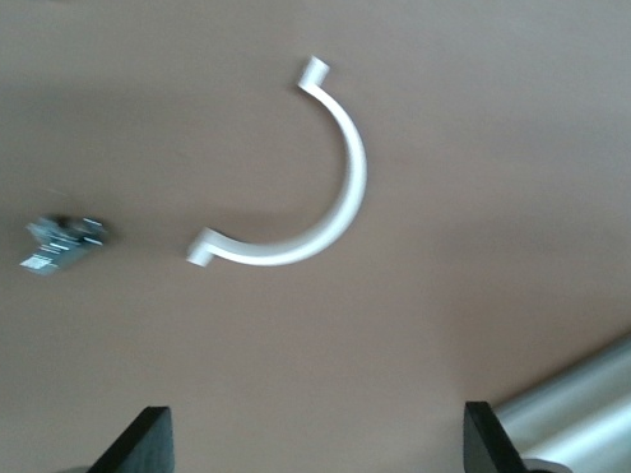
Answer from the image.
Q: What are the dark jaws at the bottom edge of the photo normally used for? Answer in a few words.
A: Gripping and holding objects
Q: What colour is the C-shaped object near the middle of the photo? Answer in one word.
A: White
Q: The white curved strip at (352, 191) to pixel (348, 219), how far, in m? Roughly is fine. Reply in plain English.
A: About 0.03 meters apart.
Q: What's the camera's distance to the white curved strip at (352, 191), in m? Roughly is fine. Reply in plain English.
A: Depth: 0.42 meters.
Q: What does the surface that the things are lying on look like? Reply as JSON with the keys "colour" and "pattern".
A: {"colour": "brown", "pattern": "plain"}
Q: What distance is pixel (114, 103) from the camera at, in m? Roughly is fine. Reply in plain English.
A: About 0.39 meters from the camera.
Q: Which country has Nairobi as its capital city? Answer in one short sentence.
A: Nairobi is the capital of Kenya.
